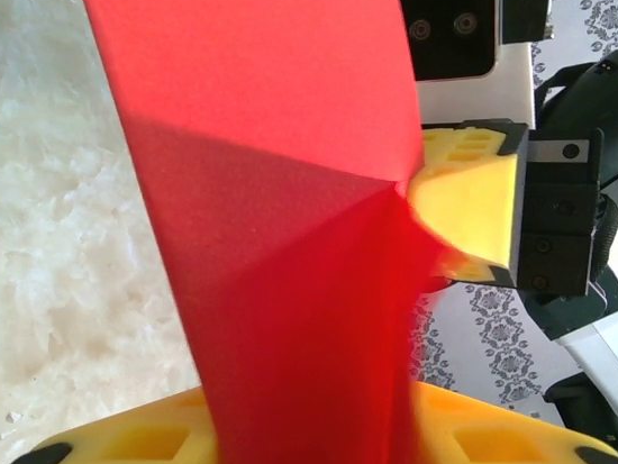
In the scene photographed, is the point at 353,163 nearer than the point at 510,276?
Yes

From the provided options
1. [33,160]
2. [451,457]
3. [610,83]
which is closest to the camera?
[451,457]

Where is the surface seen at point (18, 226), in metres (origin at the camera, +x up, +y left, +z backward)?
(0.004, 0.212, -0.325)

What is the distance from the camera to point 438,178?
11.4 centimetres

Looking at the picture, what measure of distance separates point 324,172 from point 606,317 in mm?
312

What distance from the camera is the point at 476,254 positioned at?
0.120 meters

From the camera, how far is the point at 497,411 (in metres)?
0.073

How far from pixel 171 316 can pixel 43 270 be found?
0.508ft

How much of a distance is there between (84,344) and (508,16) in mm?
354

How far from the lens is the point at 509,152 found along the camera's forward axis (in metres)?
0.124

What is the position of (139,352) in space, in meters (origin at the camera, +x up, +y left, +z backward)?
(-0.109, 0.154, -0.402)

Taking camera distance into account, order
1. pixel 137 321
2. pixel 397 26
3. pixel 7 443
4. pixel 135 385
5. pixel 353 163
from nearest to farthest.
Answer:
1. pixel 353 163
2. pixel 397 26
3. pixel 7 443
4. pixel 135 385
5. pixel 137 321

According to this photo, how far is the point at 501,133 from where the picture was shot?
5.78 inches

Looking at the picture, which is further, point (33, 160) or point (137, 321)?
point (137, 321)

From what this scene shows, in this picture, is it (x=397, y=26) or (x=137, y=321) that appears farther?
(x=137, y=321)

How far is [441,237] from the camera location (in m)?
0.115

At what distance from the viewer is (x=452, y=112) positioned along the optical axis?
175 millimetres

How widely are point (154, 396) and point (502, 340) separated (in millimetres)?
584

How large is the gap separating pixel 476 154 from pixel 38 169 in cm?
35.5

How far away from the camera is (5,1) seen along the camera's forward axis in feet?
1.257

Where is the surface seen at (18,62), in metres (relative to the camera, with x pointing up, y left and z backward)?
(0.143, 0.244, -0.375)

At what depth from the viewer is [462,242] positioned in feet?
0.388

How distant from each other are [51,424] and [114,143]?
0.280m
